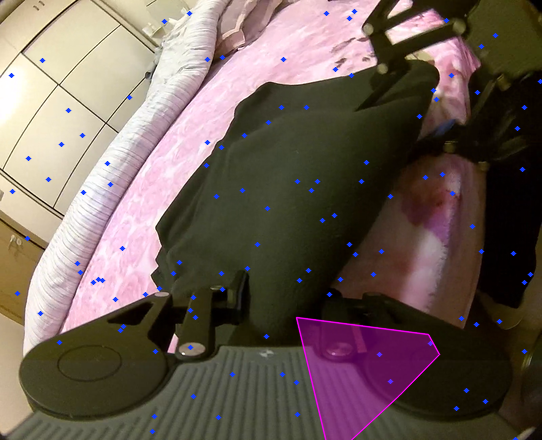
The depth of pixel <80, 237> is 24.7 inches.
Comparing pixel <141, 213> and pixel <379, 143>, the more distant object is pixel <141, 213>.
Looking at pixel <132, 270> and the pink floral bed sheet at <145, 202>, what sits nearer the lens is pixel <132, 270>.
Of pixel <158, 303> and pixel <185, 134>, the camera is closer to pixel <158, 303>.
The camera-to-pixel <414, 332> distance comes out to 2.3 inches.
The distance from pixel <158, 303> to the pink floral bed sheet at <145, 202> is 19.3 inches.
